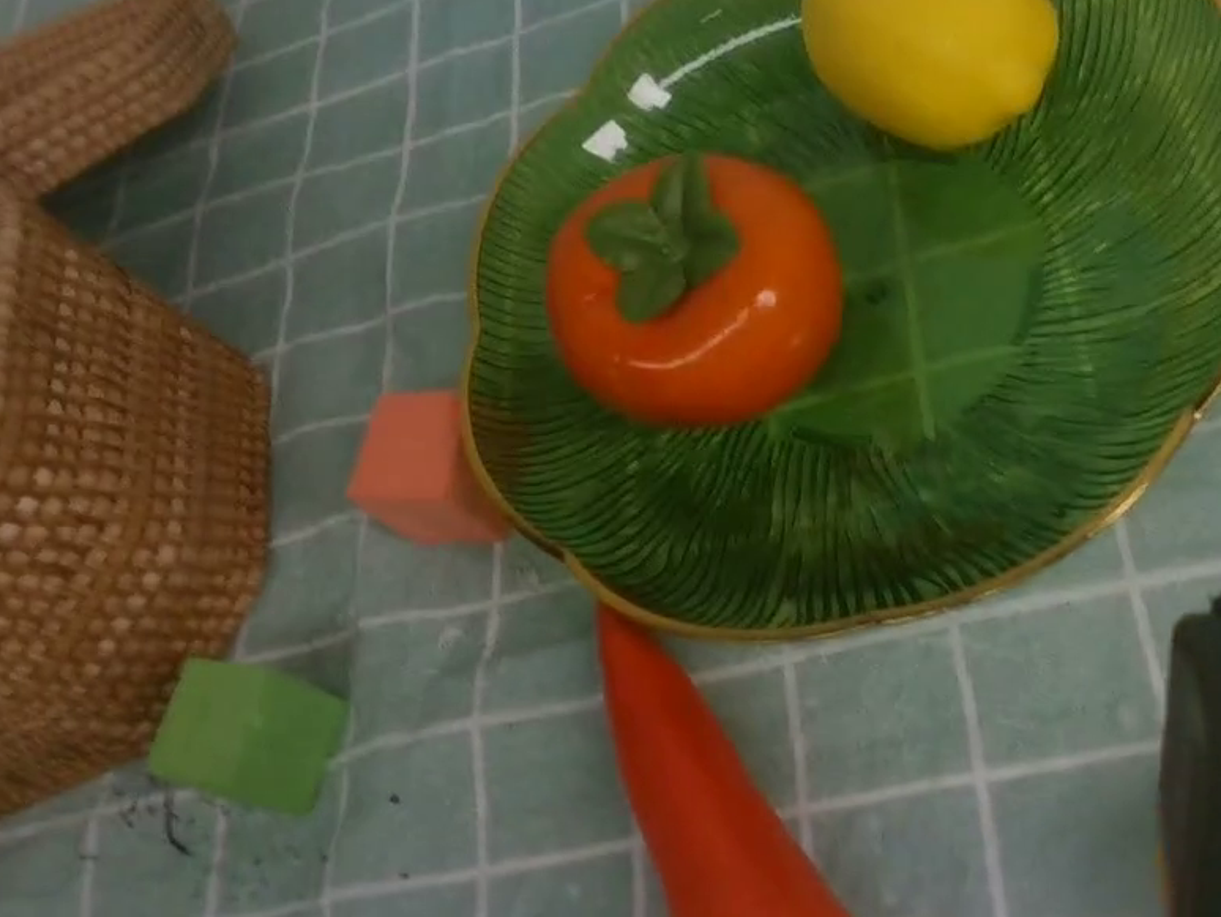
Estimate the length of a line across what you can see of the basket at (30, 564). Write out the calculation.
Actual span ~ 19.4 cm
Opposite edges: (25, 199), (25, 805)
Apparent span = 805 - 199 = 606 px
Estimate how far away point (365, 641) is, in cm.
45.9
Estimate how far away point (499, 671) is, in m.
0.43
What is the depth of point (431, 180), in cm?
56.1
